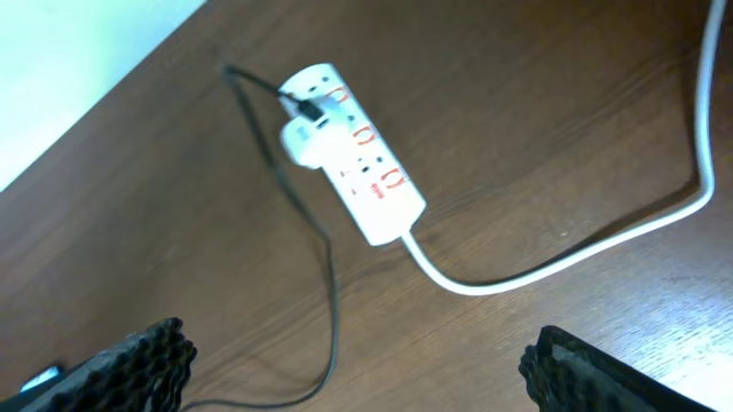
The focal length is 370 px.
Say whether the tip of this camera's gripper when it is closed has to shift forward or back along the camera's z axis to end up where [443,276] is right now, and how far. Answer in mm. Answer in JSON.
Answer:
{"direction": "forward", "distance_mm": 273}

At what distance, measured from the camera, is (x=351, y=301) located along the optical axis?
0.391 metres

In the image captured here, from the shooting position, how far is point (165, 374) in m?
0.084

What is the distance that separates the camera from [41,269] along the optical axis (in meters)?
0.518

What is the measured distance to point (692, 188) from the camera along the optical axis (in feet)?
1.053

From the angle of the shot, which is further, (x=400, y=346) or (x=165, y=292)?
(x=165, y=292)

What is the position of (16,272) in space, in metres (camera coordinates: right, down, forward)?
(-0.498, 0.098, 0.530)

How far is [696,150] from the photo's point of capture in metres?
0.323

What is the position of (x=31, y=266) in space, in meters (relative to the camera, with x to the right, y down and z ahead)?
(-0.471, 0.087, 0.523)

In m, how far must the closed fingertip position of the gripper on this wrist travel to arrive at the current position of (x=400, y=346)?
0.299

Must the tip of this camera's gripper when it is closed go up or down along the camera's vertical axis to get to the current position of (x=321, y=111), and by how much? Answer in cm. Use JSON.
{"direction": "up", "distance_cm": 12.5}

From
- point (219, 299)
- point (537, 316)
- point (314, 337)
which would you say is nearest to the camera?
point (537, 316)

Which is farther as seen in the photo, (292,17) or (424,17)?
(292,17)

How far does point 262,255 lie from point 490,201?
0.837 ft

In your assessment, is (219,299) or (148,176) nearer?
(219,299)

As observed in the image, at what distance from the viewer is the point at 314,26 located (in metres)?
0.444

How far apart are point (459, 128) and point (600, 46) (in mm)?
152

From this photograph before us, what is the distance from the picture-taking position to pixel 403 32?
41.2 cm

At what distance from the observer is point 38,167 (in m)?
0.542

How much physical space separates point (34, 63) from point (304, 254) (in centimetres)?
39.5

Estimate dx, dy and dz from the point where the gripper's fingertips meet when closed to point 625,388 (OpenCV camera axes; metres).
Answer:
(0.045, -0.003, -0.032)

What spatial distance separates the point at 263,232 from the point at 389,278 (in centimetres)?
15.5

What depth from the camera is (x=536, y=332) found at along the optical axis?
341 mm

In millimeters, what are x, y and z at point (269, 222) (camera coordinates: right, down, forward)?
(-107, 20, 428)

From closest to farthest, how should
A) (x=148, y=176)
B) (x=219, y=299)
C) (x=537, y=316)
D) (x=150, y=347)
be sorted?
(x=150, y=347), (x=537, y=316), (x=219, y=299), (x=148, y=176)

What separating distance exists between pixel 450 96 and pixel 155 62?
0.403 meters

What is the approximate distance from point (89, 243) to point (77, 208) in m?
0.056
